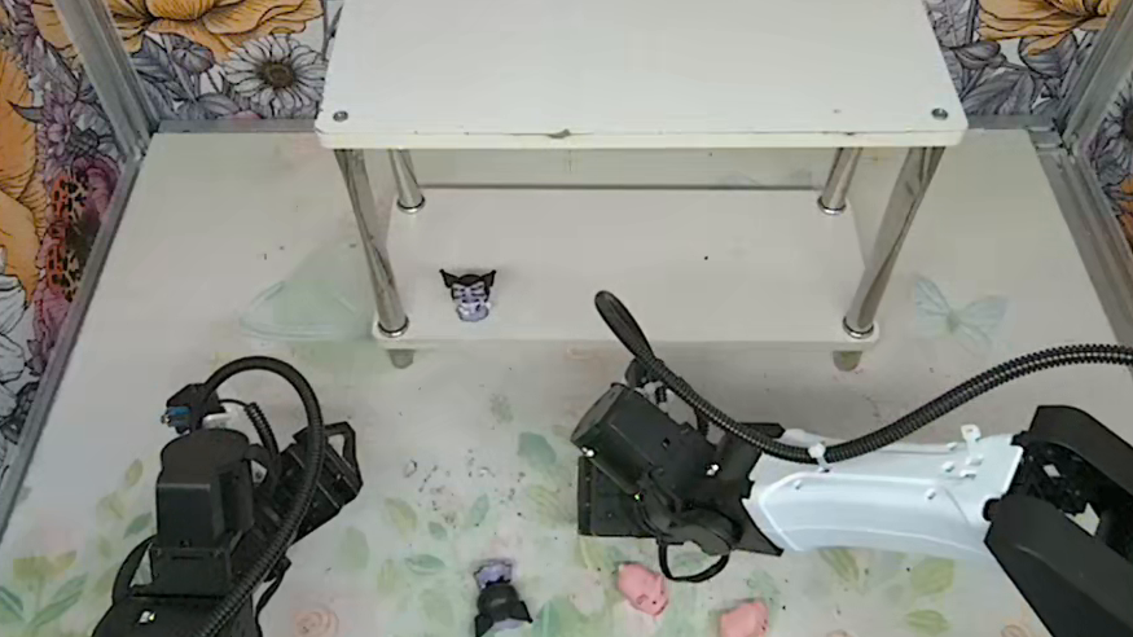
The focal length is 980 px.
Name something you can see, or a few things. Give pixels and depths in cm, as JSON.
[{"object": "black purple figure toy", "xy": [497, 602], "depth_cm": 83.8}, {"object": "purple black-eared figure toy", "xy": [471, 294], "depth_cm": 92.7}, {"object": "white two-tier shelf", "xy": [536, 163], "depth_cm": 117.7}]
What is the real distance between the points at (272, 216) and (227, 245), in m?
0.059
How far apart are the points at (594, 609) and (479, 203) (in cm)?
43.2
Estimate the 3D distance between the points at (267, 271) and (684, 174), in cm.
49.4
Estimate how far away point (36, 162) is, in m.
1.034
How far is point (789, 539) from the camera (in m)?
0.629
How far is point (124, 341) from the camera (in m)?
1.024
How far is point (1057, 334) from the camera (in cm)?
104.4
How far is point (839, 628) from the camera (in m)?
0.854
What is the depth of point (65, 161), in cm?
109.1
